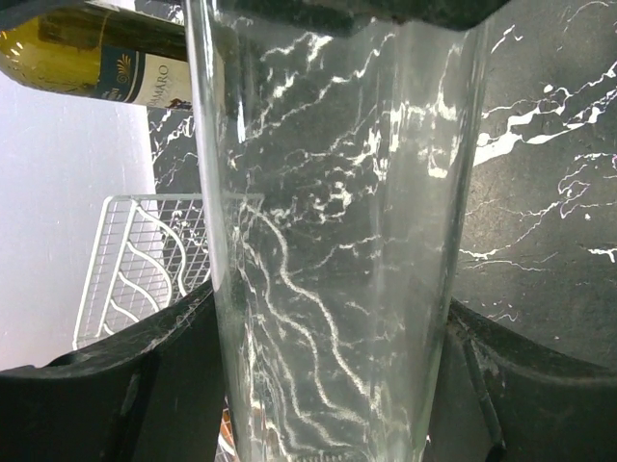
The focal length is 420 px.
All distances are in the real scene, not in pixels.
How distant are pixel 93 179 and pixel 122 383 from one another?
0.627 m

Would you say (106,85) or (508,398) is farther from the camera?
(106,85)

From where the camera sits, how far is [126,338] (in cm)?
9.1

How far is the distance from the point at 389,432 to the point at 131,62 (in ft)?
1.096

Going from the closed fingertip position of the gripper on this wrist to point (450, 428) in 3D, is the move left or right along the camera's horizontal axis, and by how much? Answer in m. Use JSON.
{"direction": "right", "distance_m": 0.029}

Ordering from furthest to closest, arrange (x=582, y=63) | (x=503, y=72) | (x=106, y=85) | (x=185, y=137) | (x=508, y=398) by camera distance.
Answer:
(x=185, y=137), (x=106, y=85), (x=503, y=72), (x=582, y=63), (x=508, y=398)

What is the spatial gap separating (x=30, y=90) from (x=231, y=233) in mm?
653

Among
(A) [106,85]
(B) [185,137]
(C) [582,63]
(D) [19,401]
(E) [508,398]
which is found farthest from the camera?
(B) [185,137]

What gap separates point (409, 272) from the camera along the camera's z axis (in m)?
0.085

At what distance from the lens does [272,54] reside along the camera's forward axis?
0.225 feet

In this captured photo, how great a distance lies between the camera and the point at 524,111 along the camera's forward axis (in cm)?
22.8

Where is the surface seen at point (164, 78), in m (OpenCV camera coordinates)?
(-0.119, -0.127, 0.353)

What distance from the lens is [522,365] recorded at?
7.0 cm

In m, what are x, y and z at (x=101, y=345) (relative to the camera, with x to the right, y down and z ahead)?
(-0.043, 0.024, 0.090)

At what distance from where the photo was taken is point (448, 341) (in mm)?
101

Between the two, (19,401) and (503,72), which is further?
(503,72)

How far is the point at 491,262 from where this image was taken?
24.7 centimetres

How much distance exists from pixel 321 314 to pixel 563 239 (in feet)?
0.610

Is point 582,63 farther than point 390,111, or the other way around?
point 582,63

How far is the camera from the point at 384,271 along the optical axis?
3.28 inches

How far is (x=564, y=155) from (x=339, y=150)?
19.2 centimetres

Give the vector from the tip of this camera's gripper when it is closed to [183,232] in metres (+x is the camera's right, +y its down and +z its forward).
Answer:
(-0.174, -0.017, 0.425)

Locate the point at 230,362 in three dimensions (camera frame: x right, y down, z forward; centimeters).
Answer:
(-1.8, 3.1, 10.0)

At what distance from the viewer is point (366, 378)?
0.307ft

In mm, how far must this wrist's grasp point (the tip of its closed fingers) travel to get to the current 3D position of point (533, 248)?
144

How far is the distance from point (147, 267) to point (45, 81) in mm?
365

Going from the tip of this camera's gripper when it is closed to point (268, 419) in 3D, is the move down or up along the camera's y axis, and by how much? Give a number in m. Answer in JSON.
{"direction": "down", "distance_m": 0.026}
